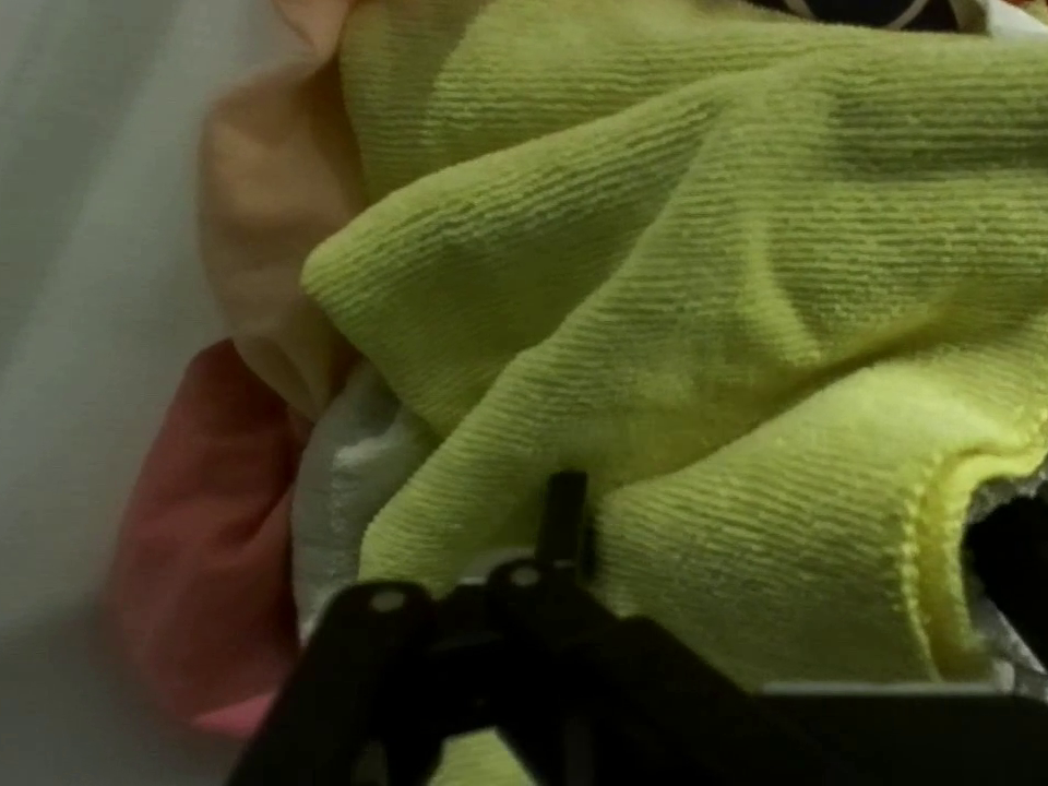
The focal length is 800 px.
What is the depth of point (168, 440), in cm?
19.0
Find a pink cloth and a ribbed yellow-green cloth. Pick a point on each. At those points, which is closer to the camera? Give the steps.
Pink cloth: at (200, 604), depth ≈ 18.6 cm
Ribbed yellow-green cloth: at (753, 241), depth ≈ 12.9 cm
Depths: 12.9 < 18.6
Closer: ribbed yellow-green cloth
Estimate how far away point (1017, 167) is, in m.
0.12
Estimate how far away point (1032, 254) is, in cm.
12.1
